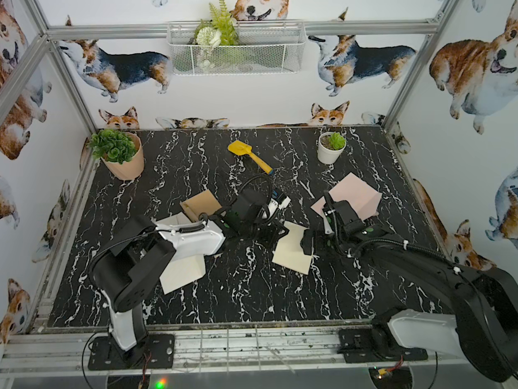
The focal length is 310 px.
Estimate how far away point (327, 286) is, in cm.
85.3
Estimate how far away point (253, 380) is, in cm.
75.2
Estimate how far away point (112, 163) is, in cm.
98.6
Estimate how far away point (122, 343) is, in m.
0.613
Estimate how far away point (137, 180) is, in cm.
108.9
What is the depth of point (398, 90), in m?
1.155
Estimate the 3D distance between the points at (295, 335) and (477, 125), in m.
0.743
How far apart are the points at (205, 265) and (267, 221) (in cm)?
25.0
